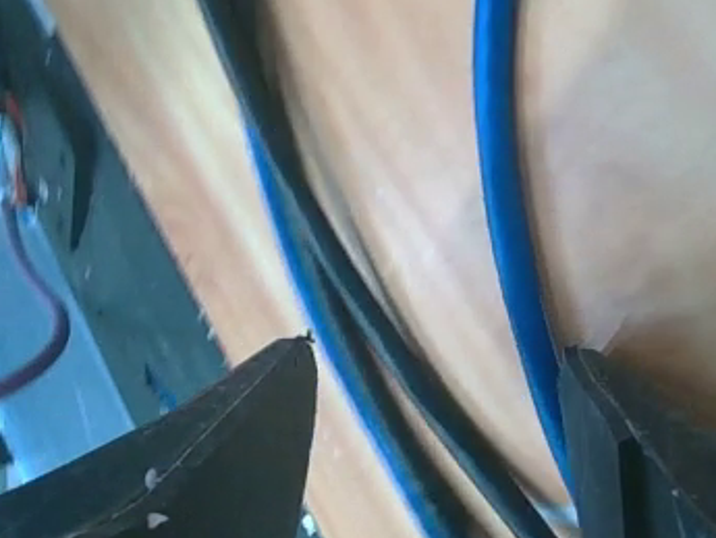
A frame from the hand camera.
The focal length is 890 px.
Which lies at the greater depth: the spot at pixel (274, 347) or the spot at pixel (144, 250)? The spot at pixel (144, 250).
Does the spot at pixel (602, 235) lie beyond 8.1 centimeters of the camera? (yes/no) Yes.
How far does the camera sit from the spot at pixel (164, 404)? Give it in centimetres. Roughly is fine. Approx. 35 centimeters.
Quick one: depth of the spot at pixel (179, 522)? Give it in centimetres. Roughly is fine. Approx. 9 centimeters.
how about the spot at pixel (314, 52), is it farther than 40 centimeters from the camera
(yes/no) No.
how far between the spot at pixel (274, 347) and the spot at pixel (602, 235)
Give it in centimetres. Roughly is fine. Approx. 5 centimeters.
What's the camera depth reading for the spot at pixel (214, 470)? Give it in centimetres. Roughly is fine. Approx. 10 centimeters.
